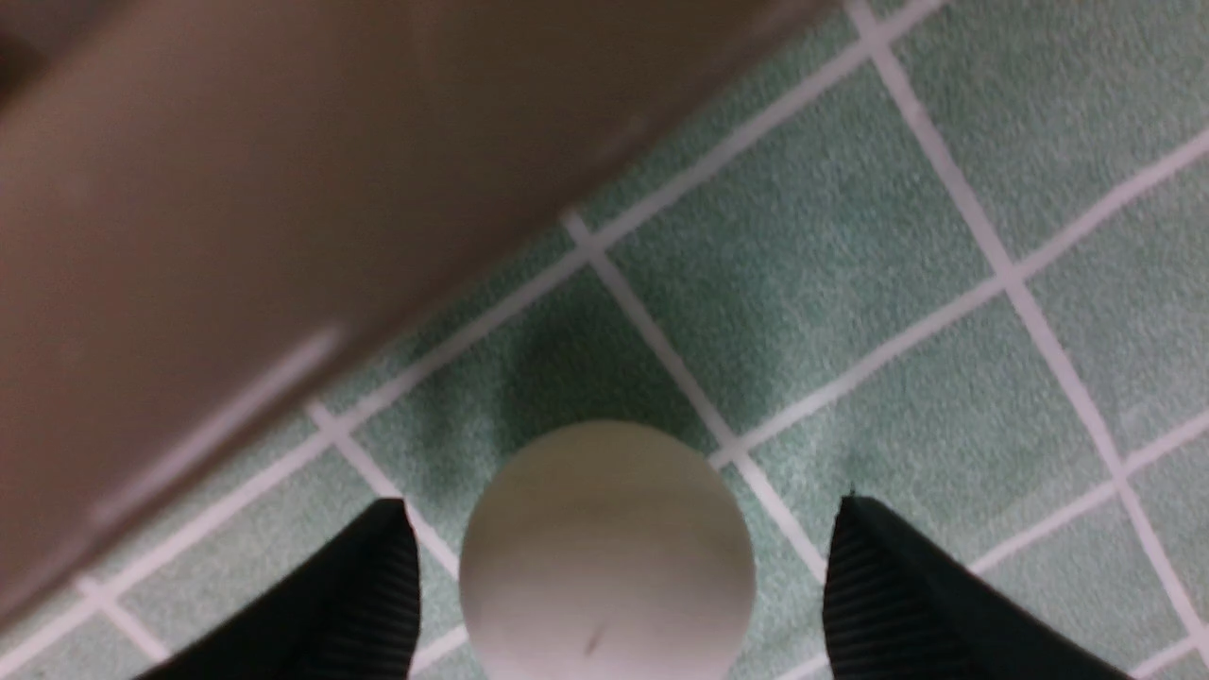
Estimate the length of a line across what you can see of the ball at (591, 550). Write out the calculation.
Physical span ≈ 3.7 cm
Edge pixels: (463, 550), (751, 550)
Span in pixels = 751 − 463 = 288 px
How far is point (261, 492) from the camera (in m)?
0.132
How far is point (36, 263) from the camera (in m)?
0.113
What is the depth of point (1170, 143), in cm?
12.3
